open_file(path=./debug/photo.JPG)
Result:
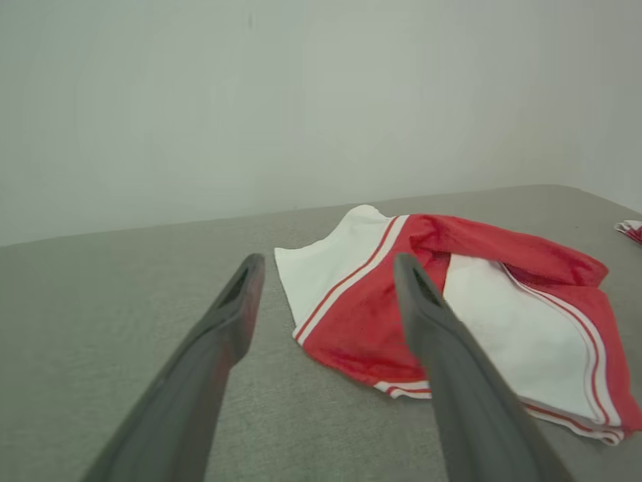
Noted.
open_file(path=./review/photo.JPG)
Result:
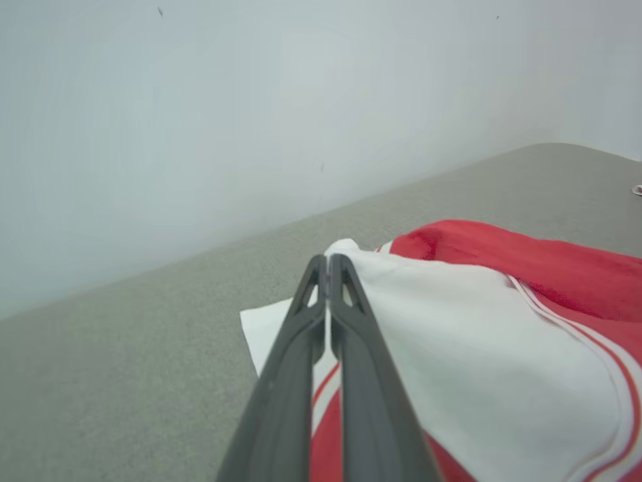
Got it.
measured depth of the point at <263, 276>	31.4 cm
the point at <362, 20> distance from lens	46.7 cm
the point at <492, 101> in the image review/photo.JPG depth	64.5 cm
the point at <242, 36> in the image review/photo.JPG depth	41.4 cm
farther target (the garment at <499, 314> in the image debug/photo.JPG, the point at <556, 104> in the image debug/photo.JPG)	the point at <556, 104> in the image debug/photo.JPG
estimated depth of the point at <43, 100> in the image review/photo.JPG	35.9 cm
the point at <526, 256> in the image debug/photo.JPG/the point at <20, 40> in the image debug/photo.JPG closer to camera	the point at <526, 256> in the image debug/photo.JPG
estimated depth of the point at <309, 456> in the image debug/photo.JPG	18.8 cm
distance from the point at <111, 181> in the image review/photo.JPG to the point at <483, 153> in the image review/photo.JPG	70.1 cm
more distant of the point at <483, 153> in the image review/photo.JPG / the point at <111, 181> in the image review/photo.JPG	the point at <483, 153> in the image review/photo.JPG
